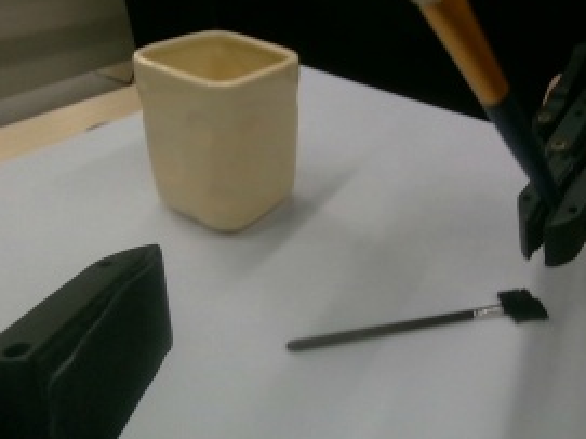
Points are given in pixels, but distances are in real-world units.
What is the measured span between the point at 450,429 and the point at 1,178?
36.4 cm

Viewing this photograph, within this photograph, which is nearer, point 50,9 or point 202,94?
point 202,94

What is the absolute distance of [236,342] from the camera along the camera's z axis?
25.9cm

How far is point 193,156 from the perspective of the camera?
29.7 cm

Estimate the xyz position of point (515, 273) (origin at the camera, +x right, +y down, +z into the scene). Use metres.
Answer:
(0.154, 0.037, 0.309)

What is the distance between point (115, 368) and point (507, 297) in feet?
0.885

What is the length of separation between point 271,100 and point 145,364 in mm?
234

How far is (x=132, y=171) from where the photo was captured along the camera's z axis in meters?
0.392

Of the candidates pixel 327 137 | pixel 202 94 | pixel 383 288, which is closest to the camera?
pixel 202 94

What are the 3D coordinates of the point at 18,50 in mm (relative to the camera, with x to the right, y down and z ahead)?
(-774, -478, 1415)

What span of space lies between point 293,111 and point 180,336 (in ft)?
0.526

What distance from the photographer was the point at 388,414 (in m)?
0.225

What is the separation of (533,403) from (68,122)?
49.1cm

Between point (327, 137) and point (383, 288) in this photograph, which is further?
point (327, 137)

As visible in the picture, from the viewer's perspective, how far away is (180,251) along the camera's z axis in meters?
0.317

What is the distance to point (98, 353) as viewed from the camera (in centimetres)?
7.0

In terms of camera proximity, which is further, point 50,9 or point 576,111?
point 50,9

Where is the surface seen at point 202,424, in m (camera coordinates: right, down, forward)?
(-0.042, 0.096, 0.220)

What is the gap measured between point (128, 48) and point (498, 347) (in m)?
1.722

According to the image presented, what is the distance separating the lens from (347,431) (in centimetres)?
21.8

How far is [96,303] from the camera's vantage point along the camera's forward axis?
0.071m

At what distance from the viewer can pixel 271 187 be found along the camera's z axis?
0.332 meters

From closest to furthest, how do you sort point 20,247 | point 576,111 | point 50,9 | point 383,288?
point 576,111
point 383,288
point 20,247
point 50,9
